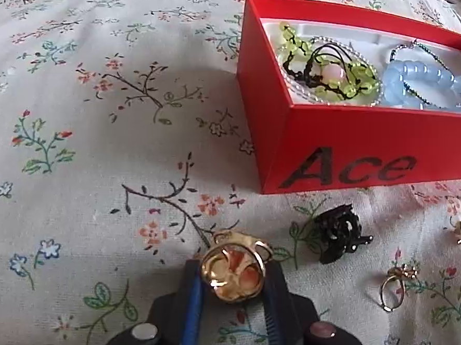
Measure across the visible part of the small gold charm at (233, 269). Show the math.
True size ≈ 2.6 cm
Edges: (224, 301), (244, 233)
Size in pixels = √((244 − 224)² + (301 − 233)²) = 71 px
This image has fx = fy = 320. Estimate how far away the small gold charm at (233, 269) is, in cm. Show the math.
Distance from the camera = focal length × true size / size in pixels = 320 × 2.6 / 71 = 11.7 cm
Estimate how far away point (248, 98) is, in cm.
16.3
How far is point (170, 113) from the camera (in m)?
0.162
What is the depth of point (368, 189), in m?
0.155
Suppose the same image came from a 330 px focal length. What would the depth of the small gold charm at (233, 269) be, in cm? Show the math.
Distance from the camera = focal length × true size / size in pixels = 330 × 2.6 / 71 = 12.1 cm
